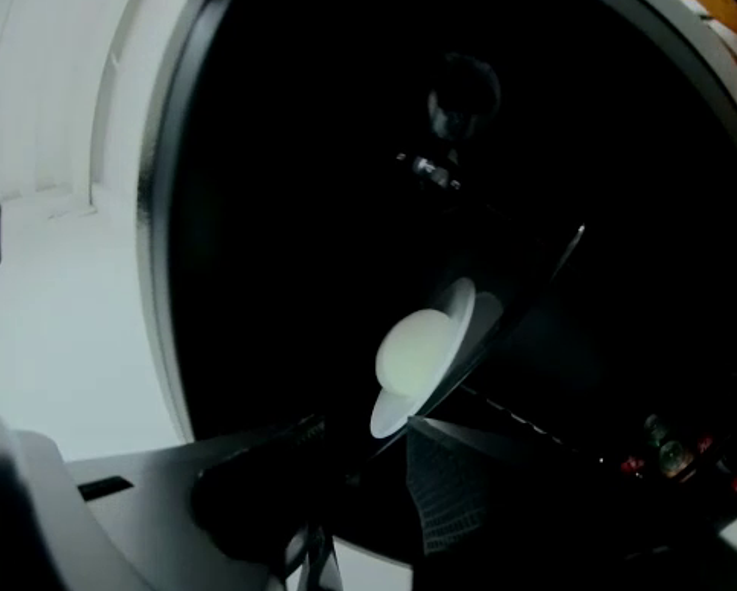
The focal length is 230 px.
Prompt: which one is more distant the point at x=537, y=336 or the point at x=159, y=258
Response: the point at x=537, y=336

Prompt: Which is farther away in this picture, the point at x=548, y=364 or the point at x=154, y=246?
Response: the point at x=548, y=364

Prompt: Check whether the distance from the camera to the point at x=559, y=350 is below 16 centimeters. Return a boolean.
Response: false

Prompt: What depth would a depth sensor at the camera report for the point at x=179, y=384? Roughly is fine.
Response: ~11 centimeters

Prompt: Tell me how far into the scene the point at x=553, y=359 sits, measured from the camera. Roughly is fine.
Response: ~33 centimeters

